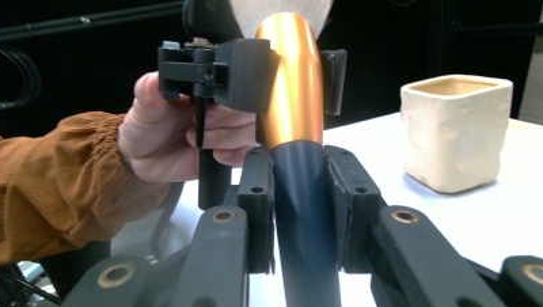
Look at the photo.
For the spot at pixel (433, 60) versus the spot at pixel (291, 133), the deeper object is the spot at pixel (433, 60).
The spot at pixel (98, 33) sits 80.1 centimetres from the camera.
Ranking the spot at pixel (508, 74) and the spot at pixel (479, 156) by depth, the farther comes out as the spot at pixel (508, 74).
